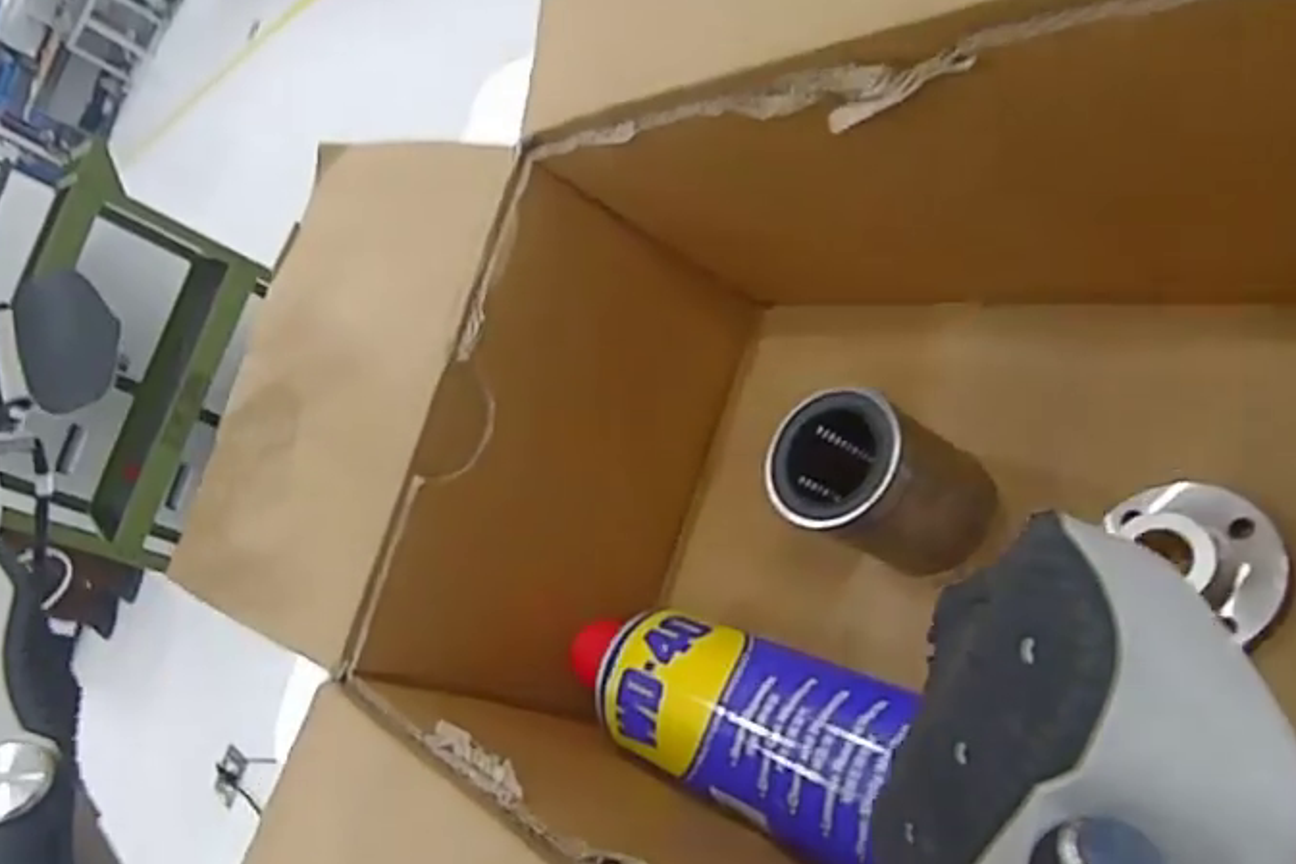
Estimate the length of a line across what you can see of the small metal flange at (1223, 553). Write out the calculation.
Actual size ≈ 5.1 cm
Edge pixels: (1150, 489), (1285, 607)
Size in the image = √((1285 - 1150)² + (607 - 489)²) = 179 px
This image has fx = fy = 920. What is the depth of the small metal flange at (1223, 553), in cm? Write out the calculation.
Distance from the camera = focal length · actual size / size in the image = 920 · 5.1 / 179 = 26.2 cm
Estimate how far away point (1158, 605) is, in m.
0.081
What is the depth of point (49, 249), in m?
1.650
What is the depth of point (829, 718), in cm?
30.1
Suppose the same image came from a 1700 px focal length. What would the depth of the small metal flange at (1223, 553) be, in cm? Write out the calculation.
Distance from the camera = focal length · actual size / size in the image = 1700 · 5.1 / 179 = 48.4 cm
